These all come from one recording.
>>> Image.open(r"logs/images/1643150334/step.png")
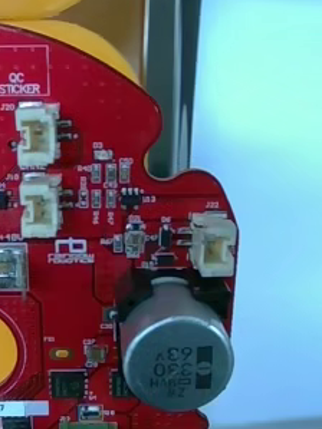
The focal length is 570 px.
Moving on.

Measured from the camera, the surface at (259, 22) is 215 millimeters away.
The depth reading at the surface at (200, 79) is 216 millimeters.
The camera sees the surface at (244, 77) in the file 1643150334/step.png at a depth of 220 millimeters.
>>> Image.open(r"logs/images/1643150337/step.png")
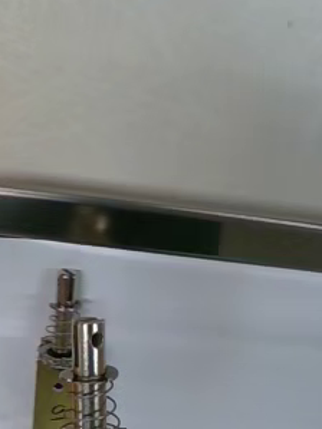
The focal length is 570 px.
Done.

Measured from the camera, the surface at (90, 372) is 91 millimeters away.
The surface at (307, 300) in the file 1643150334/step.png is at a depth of 251 millimeters.
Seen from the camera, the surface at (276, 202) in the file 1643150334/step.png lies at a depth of 236 millimeters.
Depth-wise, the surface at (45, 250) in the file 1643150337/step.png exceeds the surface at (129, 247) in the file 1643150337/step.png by 27 millimeters.
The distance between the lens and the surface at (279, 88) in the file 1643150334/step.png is 223 millimeters.
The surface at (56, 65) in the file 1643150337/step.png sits 143 millimeters from the camera.
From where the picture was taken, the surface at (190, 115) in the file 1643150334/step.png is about 218 millimeters away.
